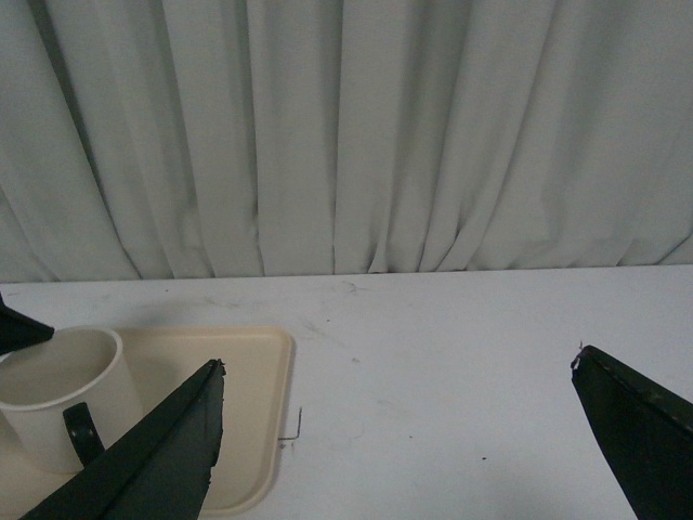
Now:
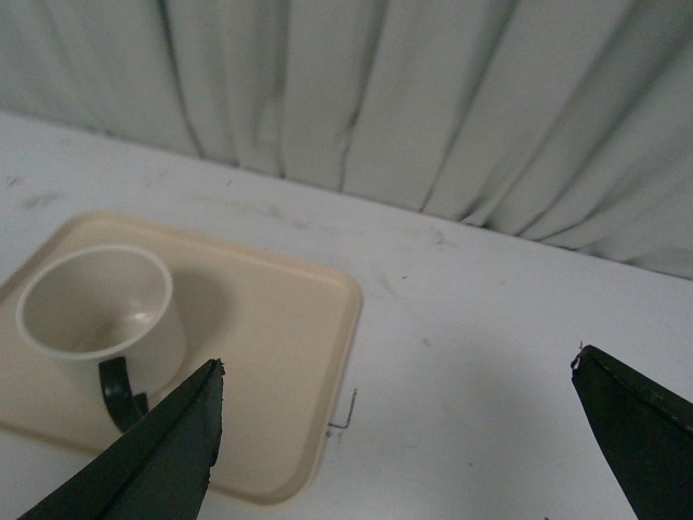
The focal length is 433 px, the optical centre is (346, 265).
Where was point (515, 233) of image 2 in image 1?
[414, 269]
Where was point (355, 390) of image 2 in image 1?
[300, 408]
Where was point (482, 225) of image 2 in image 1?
[386, 271]
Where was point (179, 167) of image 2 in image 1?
[121, 289]
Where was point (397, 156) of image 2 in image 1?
[296, 227]
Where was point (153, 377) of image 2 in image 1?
[114, 427]
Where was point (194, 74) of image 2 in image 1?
[123, 203]
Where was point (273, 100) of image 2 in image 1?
[189, 208]
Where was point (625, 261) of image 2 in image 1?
[506, 267]
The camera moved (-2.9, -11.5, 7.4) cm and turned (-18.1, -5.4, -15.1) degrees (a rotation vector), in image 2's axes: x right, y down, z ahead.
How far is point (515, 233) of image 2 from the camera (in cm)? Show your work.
In image 1: (414, 269)
Lens distortion: small
Without the rotation = (414, 269) rotated by (18.1, 5.4, 15.1) degrees = (475, 153)
Parallax in y = 153 - 233 = -80 px
Pixels from centre = 153 - 265 = -112 px
Depth = (focal length * move down - pixels from centre * move ahead) / parallax = (433 * (-11.5) - (-112) * 7.4) / (-80) = (-4979.5 - (-828.8)) / (-80) = -4150.7 / (-80) = 51.9 cm
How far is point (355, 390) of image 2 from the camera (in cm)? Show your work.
In image 1: (300, 408)
Lens distortion: small
Without the rotation = (300, 408) rotated by (18.1, 5.4, 15.1) degrees = (326, 257)
Parallax in y = 257 - 390 = -133 px
Pixels from centre = 257 - 265 = -8 px
Depth = (focal length * move down - pixels from centre * move ahead) / parallax = (433 * (-11.5) - (-8) * 7.4) / (-133) = (-4979.5 - (-59.2)) / (-133) = -4920.3 / (-133) = 37.0 cm
